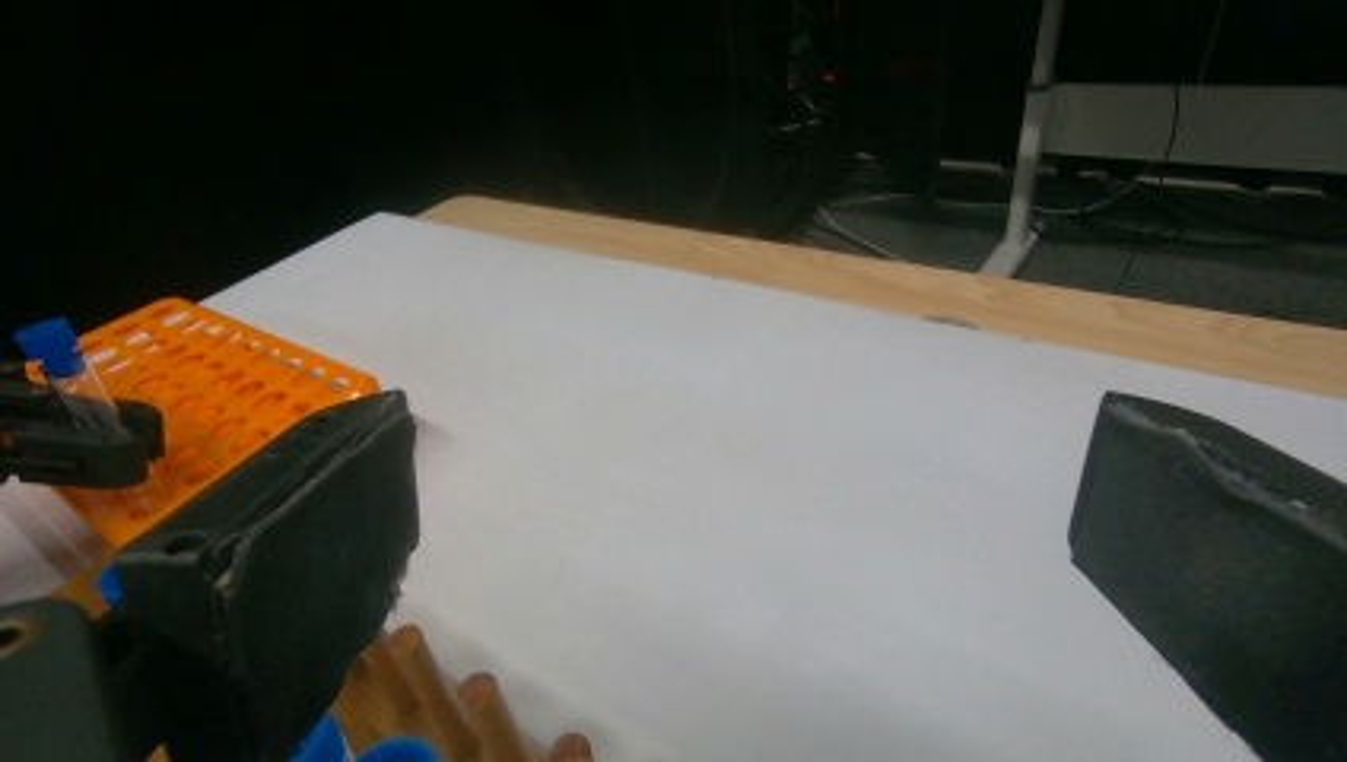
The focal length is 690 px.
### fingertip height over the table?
Around 158 mm

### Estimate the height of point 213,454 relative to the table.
Around 47 mm

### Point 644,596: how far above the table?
Around 0 mm

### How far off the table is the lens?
Around 231 mm

